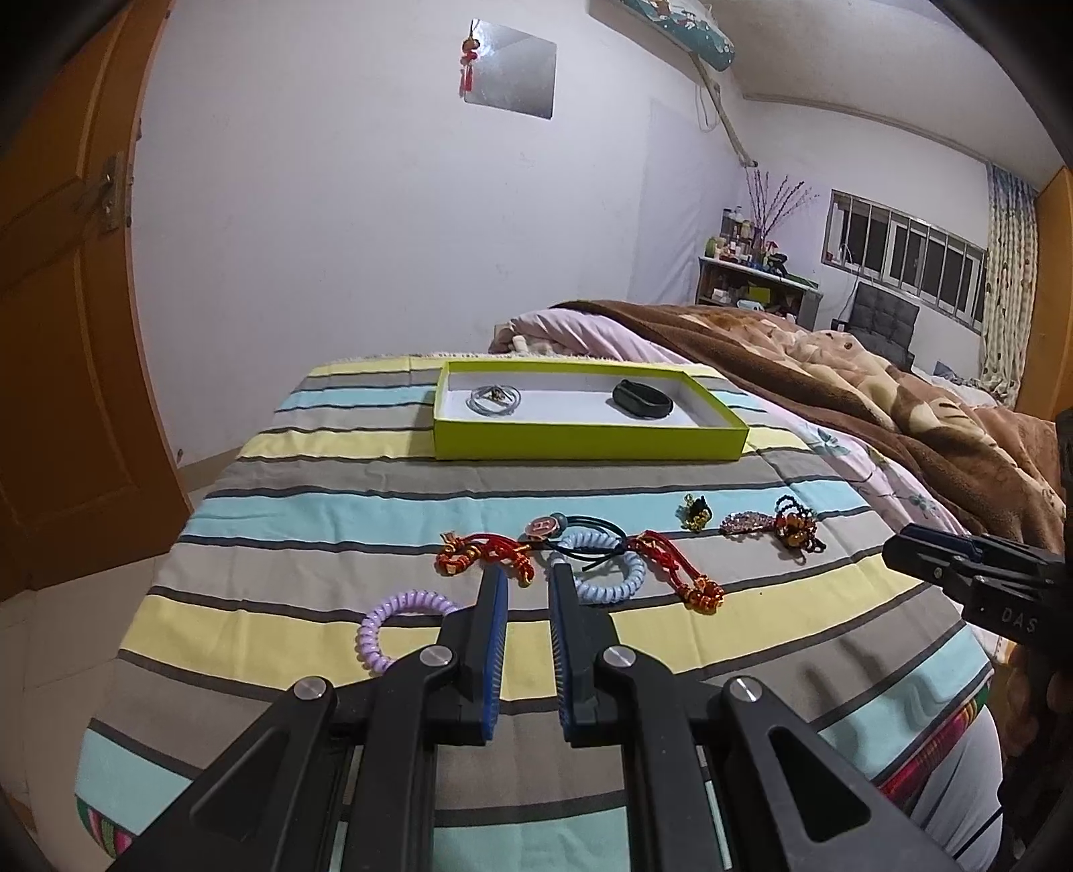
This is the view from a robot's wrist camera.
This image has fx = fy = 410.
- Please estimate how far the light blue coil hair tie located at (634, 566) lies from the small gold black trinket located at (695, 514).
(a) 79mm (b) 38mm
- a
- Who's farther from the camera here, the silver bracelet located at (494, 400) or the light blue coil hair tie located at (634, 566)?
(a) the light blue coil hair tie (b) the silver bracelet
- b
